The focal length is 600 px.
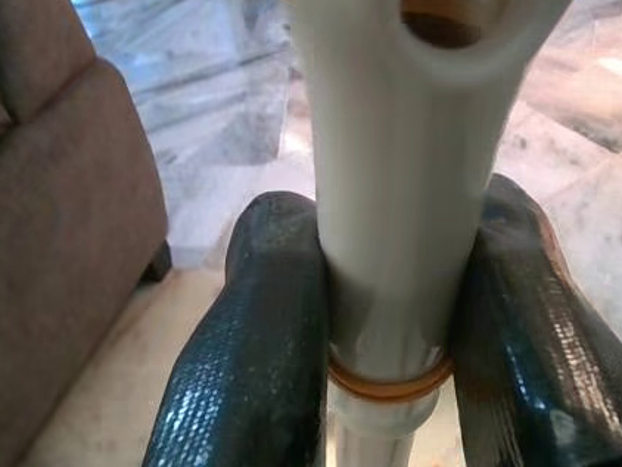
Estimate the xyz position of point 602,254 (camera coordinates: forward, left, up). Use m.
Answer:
(1.020, -0.501, -0.035)

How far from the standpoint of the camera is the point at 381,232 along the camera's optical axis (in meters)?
0.070

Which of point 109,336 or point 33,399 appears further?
point 109,336

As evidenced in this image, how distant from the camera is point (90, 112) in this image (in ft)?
2.932

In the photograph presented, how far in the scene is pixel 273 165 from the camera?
1.424m

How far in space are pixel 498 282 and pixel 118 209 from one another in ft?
3.139

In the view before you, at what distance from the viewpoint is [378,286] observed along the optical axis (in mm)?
78

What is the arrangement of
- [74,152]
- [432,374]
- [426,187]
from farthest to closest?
[74,152] → [432,374] → [426,187]

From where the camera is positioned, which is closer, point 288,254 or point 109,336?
point 288,254

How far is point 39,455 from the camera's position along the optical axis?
983 millimetres

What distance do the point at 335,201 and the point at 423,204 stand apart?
0.011 metres

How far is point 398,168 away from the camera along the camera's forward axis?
65mm

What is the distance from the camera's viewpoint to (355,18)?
0.248ft

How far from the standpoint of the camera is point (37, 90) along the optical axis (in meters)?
0.837

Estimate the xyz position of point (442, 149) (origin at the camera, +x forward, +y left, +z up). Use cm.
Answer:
(6.5, -1.5, 0.9)

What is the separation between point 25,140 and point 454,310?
85.1 cm

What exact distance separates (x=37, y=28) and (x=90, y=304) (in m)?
0.409

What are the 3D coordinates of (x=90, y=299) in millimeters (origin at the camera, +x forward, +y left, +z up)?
(949, 334, -99)

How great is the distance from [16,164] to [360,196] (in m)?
0.846

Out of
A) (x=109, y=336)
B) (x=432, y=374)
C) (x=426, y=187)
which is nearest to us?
(x=426, y=187)

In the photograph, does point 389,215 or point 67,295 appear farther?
point 67,295

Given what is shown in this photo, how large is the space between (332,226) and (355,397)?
0.111 ft

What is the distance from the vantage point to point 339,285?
3.22 inches
